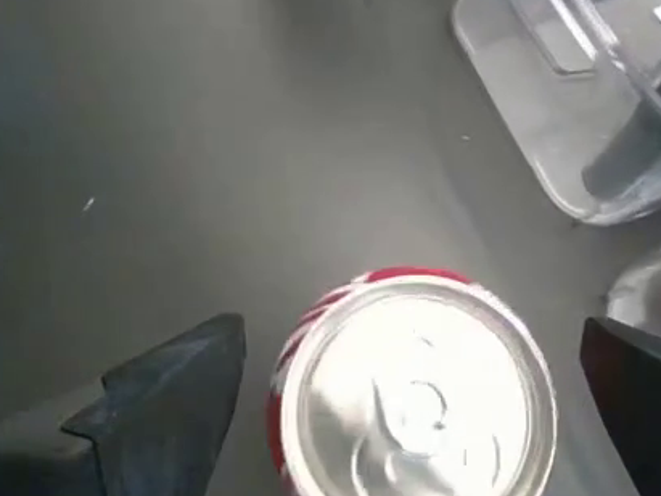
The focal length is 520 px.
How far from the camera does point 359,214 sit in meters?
0.243

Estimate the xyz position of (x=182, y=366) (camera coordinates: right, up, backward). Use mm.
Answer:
(-22, -18, -79)

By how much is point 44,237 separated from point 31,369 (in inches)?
2.38

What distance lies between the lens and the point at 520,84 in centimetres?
25.3

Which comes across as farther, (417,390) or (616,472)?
(616,472)

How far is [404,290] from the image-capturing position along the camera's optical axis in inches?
4.43

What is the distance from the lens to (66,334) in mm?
238

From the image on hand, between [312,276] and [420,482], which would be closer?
[420,482]

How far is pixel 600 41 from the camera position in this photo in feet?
0.844

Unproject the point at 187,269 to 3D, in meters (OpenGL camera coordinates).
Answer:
(-0.065, -0.010, -0.242)

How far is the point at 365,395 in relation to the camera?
10.6 centimetres

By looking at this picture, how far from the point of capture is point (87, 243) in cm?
24.9

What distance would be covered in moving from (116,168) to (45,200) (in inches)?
1.43

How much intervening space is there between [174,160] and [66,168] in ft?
0.174

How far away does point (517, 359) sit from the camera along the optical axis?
4.28 inches

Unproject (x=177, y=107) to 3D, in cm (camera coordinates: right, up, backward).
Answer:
(-7.6, 7.1, -26.5)

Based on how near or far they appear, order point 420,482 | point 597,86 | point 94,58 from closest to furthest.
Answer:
1. point 420,482
2. point 597,86
3. point 94,58

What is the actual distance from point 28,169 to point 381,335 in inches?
8.91

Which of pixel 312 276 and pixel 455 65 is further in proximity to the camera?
pixel 455 65

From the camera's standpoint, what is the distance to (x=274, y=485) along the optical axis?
21.5 cm

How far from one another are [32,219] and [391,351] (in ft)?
0.704

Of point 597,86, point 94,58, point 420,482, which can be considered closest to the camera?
point 420,482

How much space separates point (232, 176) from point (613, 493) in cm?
21.6
